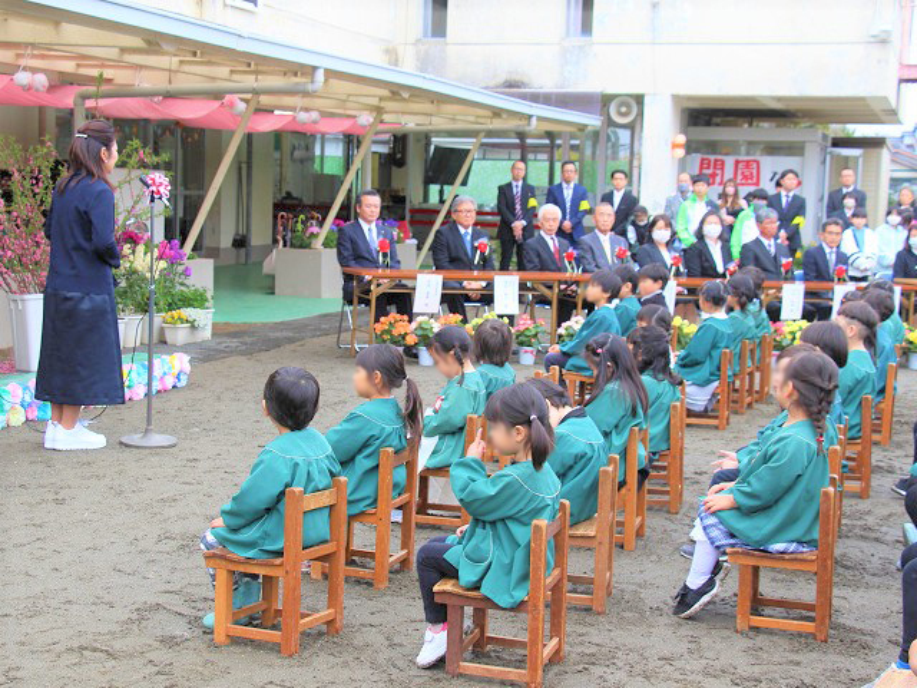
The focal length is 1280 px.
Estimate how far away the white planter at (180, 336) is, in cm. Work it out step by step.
Edge pixels: (162, 335), (195, 335)
True size ≈ 30.5 cm
Size in pixels = 195 − 162 = 33 px
Distance from the camera = focal length × true size / size in pixels = 1280 × 30.5 / 33 = 1183.0 cm
